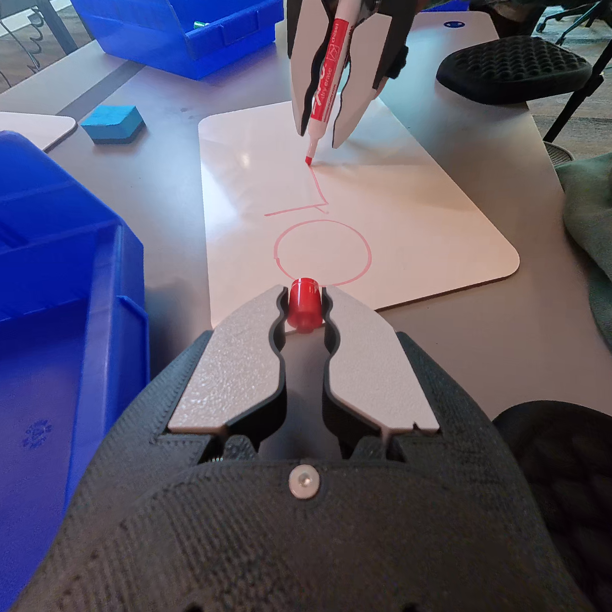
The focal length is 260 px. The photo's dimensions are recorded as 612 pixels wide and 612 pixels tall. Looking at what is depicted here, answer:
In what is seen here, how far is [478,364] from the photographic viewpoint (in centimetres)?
15.6

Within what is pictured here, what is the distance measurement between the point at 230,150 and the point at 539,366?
13.21 inches

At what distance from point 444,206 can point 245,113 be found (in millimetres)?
274

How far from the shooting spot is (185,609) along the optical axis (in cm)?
3.6

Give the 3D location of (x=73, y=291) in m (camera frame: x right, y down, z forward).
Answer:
(-0.170, -0.010, 0.188)

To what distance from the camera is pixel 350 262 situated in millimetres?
199

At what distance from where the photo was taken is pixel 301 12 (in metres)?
0.20

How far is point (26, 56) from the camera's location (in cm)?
257.9

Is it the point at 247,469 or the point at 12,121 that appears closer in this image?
the point at 247,469

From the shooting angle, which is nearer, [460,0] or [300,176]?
[300,176]

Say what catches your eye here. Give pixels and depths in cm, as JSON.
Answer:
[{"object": "red marker cap", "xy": [304, 308], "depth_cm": 12.6}, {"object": "white whiteboard", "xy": [414, 215], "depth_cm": 22.0}, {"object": "red circle", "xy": [323, 253], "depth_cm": 20.5}, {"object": "blue eraser block", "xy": [112, 124], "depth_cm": 29.2}, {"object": "black chair seat", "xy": [513, 69], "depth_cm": 30.9}, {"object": "angular red stroke", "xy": [318, 205], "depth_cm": 23.3}]

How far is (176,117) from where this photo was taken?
1.103 feet

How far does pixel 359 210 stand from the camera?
22.8 cm

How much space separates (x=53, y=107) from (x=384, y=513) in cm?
59.5

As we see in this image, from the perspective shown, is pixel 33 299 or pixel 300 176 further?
pixel 300 176

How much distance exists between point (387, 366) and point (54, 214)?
0.20 m

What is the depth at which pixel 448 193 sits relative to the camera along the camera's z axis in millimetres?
232

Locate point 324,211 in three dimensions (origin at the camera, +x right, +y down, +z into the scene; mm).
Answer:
(16, -85, 229)
